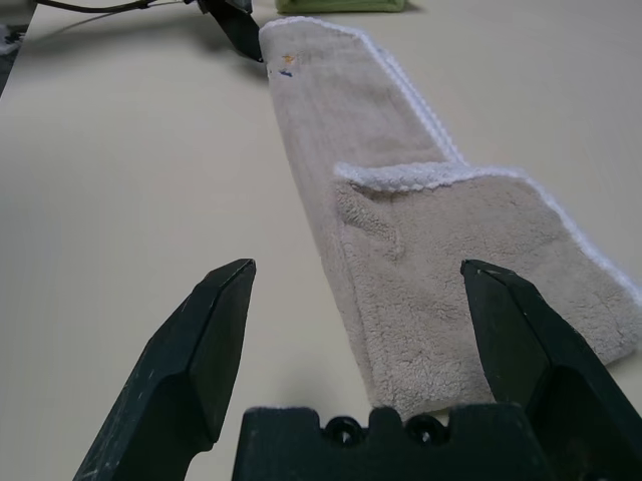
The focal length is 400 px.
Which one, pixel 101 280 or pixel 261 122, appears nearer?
pixel 101 280

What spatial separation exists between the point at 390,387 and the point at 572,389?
0.103 metres

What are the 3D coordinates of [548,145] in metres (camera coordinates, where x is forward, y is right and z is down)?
(0.311, 0.185, -0.078)

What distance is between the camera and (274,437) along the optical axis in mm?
60

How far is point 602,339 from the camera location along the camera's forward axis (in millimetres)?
194

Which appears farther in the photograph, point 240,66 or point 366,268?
point 240,66

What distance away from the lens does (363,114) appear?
11.97 inches

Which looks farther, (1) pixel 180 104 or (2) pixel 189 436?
(1) pixel 180 104

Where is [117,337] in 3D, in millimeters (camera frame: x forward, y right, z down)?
(177, -90, 42)

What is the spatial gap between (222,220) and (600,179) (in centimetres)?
27.3

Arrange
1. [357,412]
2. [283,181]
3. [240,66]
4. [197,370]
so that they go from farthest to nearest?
[240,66], [283,181], [357,412], [197,370]

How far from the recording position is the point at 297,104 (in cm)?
30.3

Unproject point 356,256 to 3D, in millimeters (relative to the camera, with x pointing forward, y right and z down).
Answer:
(213, 22, 7)

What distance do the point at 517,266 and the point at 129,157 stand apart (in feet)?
0.822

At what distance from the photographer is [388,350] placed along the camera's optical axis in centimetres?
18.2

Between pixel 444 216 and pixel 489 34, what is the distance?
1.149 feet

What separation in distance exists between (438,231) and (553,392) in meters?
0.157

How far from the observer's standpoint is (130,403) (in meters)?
0.069

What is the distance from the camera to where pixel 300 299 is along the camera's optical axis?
0.650 feet

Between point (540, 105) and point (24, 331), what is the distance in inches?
16.37

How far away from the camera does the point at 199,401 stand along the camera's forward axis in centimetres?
8.0

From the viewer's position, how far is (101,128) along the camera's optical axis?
10.98 inches

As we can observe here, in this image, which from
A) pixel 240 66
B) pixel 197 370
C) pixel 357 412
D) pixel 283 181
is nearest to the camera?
pixel 197 370
